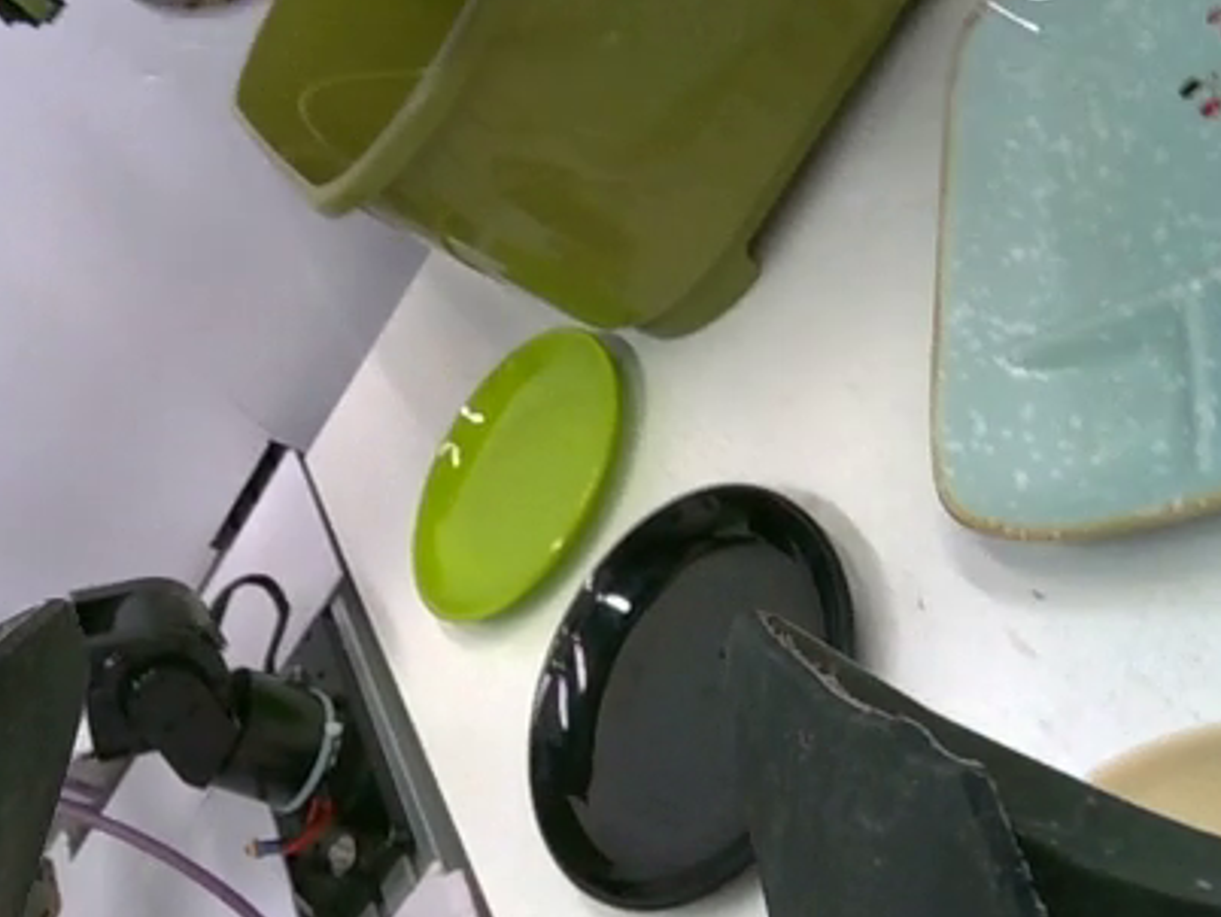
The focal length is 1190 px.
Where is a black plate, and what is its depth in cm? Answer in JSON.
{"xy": [684, 693], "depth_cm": 41.9}
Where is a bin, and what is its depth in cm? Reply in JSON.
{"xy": [636, 25], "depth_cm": 40.9}
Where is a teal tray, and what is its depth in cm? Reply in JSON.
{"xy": [1183, 268], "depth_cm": 32.7}
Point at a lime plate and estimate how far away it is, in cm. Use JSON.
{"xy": [523, 472], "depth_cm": 57.7}
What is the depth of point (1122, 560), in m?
0.311
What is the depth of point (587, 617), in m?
0.463
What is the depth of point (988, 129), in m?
0.390
